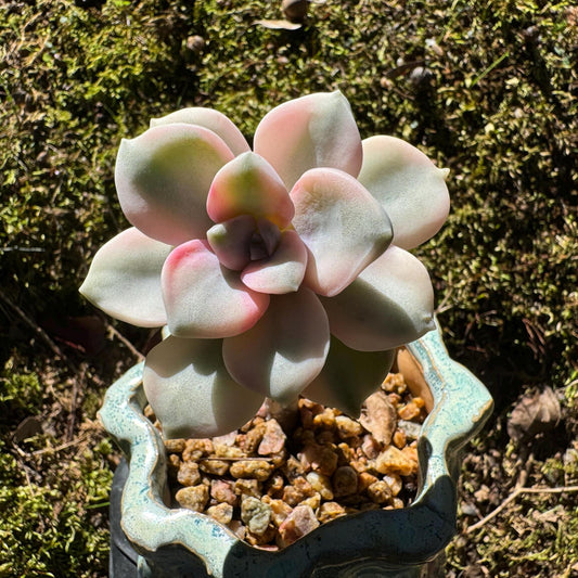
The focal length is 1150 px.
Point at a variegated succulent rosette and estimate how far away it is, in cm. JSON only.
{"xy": [269, 258], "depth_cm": 22.2}
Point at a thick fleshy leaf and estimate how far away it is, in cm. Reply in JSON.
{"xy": [337, 228], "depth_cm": 21.8}
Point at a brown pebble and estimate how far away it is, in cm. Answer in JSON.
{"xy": [379, 416], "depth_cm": 28.9}
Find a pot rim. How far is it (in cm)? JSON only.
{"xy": [333, 535], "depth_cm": 24.0}
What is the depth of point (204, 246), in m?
0.226
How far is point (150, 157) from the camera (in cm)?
22.0
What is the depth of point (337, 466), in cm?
28.4
